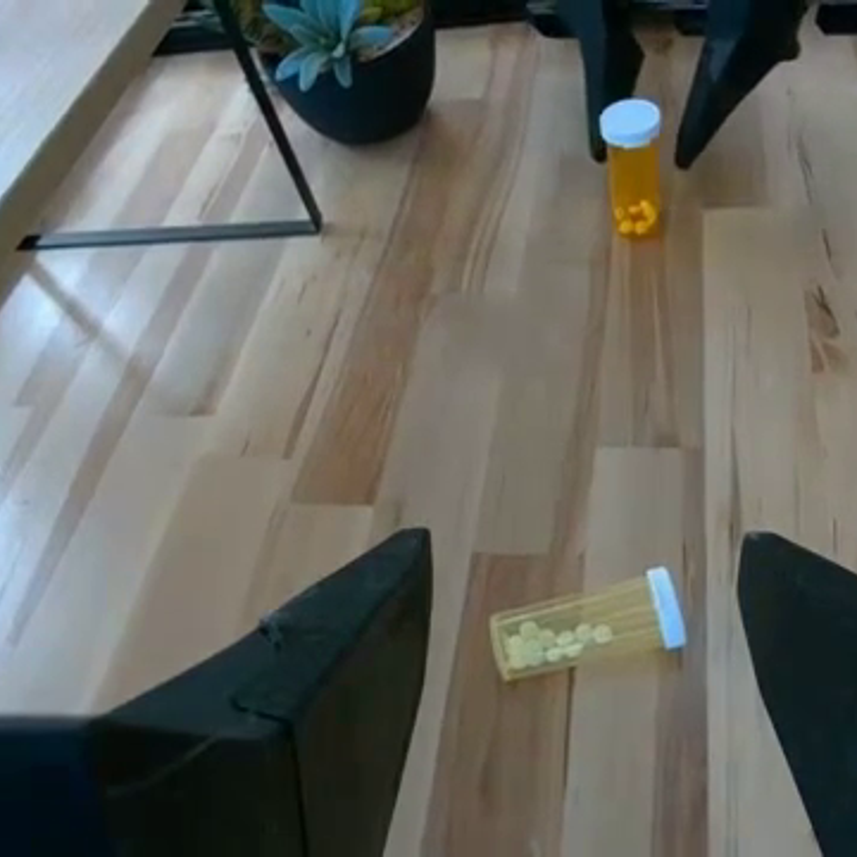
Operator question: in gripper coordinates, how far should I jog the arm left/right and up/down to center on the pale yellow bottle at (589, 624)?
It's 0.4 inches to the right and 4.0 inches down in the gripper's frame.
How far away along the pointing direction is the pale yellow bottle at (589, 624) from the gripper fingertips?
I'd say 5.4 inches.
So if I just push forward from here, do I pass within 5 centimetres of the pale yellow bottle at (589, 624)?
no
